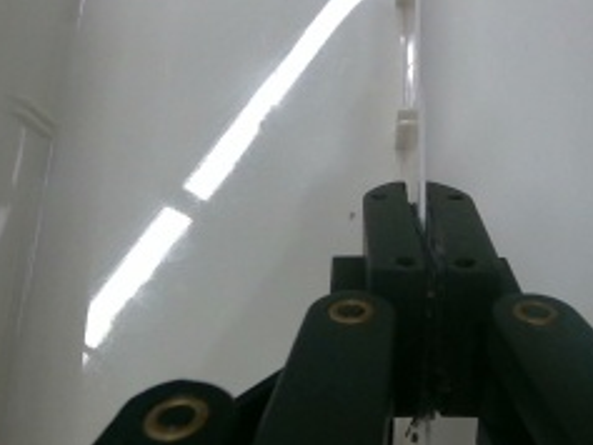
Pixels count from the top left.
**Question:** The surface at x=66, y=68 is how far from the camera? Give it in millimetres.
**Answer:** That's 196 millimetres.

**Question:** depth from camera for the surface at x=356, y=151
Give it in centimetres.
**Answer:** Close to 18.0 centimetres.

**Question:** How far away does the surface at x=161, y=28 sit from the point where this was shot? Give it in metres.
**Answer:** I'd estimate 0.197 metres.

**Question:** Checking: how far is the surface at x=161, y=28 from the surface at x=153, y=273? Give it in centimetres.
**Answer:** It's about 8.5 centimetres.

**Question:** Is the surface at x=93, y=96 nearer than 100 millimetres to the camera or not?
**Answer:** No.

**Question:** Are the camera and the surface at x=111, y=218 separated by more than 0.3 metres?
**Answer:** No.

